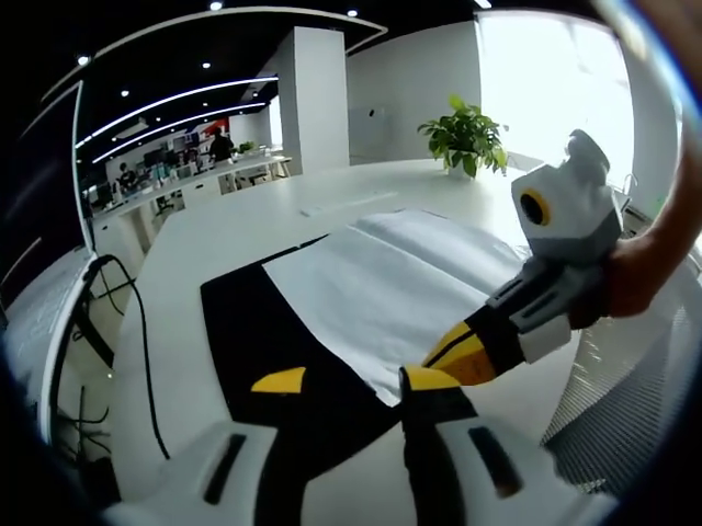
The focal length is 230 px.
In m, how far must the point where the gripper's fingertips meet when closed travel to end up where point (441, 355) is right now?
0.057

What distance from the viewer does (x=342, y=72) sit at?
7.556 feet

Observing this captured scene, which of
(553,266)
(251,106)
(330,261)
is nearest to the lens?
(553,266)

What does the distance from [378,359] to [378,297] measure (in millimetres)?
87

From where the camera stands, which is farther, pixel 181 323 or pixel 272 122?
pixel 272 122

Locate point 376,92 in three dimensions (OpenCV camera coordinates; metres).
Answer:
(0.339, -2.639, 2.865)

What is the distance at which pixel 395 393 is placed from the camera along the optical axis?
0.553 ft

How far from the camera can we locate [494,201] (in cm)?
62.3

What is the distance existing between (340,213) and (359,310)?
334 mm

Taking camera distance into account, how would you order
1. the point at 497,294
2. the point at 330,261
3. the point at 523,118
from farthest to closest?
the point at 523,118
the point at 330,261
the point at 497,294

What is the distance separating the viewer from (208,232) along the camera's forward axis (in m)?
0.508

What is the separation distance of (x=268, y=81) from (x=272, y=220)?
628.0 cm

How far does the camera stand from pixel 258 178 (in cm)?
374.8

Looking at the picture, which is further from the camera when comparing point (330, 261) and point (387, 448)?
point (330, 261)

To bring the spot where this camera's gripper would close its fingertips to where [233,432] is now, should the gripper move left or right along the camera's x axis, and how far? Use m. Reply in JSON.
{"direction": "left", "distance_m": 0.038}

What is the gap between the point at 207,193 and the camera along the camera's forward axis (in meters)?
1.854

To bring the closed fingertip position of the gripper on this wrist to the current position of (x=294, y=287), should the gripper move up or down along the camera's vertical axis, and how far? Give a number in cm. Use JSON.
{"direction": "up", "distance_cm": 2.5}

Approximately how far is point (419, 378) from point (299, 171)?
3.015 m

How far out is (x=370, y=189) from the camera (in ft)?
2.389

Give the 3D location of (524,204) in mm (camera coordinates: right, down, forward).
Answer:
(114, -39, 120)

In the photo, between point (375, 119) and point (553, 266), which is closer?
point (553, 266)

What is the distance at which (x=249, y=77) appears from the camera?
345.4 centimetres

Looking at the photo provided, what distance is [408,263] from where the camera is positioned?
1.047ft

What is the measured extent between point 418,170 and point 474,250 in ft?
2.821

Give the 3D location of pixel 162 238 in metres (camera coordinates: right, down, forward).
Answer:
(-0.591, -0.075, 0.527)

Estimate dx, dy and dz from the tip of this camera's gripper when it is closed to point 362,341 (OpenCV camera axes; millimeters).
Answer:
(4, 20, 105)

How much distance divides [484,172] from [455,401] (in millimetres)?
1387
